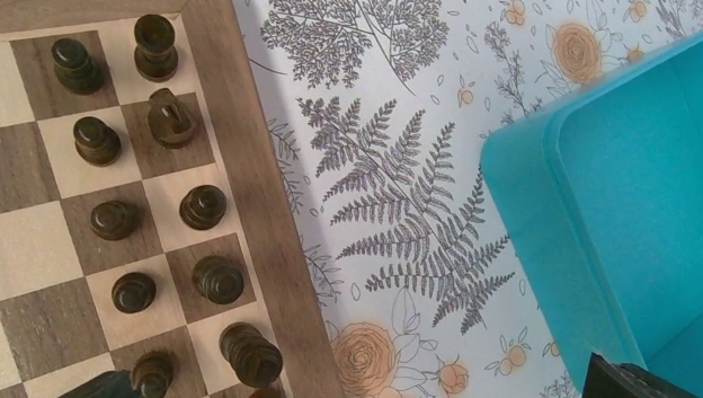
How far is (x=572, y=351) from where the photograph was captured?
277 millimetres

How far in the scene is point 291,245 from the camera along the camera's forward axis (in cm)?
21.5

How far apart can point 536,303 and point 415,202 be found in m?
0.102

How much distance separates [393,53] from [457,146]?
6.3 centimetres

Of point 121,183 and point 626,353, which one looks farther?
point 626,353

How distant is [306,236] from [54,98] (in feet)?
0.396

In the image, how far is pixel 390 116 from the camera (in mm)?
265

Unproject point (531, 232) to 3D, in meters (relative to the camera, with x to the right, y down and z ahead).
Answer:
(0.100, 0.019, 0.266)

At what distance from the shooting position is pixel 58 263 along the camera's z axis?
7.21 inches

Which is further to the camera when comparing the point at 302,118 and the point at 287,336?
the point at 302,118

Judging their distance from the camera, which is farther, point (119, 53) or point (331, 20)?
point (331, 20)

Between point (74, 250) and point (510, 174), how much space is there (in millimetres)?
209

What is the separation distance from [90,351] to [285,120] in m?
0.133

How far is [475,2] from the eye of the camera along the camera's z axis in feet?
0.954

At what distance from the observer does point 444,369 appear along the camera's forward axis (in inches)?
10.34

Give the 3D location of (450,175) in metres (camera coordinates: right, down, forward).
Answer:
(0.056, -0.013, 0.274)

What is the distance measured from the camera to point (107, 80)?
0.641 feet

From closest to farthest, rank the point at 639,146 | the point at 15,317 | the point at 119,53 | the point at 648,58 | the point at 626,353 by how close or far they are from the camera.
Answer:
the point at 15,317
the point at 119,53
the point at 626,353
the point at 648,58
the point at 639,146

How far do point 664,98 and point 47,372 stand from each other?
0.388 m

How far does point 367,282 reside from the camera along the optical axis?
0.252m

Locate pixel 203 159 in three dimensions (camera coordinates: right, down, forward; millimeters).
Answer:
(-62, -16, 205)

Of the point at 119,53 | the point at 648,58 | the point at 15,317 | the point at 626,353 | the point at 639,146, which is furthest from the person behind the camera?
the point at 639,146

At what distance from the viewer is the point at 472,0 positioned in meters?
0.290
